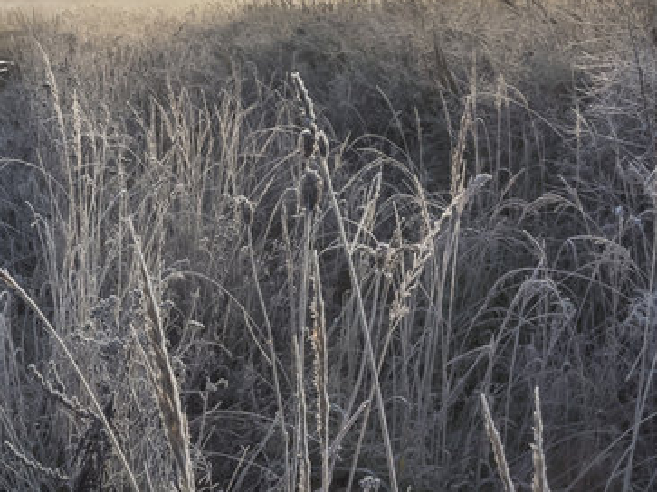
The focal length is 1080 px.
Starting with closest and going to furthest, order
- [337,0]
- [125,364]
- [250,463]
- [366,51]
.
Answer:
[125,364] < [250,463] < [366,51] < [337,0]

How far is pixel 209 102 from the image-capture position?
22.0ft

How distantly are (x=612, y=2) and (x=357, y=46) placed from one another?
70.2 inches

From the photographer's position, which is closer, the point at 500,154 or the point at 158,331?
the point at 158,331

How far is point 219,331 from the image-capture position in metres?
3.41

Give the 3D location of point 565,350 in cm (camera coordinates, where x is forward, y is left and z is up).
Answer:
(326, -62, -28)

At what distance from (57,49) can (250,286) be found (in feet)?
25.2

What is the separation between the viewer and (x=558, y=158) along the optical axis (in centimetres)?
463

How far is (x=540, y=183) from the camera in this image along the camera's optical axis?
4480 mm

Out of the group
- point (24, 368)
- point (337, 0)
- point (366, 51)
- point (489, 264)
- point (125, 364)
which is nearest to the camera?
point (125, 364)

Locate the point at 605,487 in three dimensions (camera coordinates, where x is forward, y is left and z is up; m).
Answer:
(2.67, -0.58, -0.53)

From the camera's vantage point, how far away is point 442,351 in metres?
2.96

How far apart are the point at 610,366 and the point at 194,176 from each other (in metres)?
1.55

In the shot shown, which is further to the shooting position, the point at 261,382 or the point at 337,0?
the point at 337,0

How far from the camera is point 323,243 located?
12.5 ft

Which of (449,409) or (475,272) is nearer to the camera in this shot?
(449,409)

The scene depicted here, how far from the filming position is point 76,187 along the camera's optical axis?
310 centimetres

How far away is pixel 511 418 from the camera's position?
9.73 ft

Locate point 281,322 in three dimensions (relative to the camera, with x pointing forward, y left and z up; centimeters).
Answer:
(345, 16, -24)

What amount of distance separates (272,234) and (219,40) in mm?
6529

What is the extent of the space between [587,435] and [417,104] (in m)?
3.02

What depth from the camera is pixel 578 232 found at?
3.89 metres

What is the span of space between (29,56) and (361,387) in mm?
9330
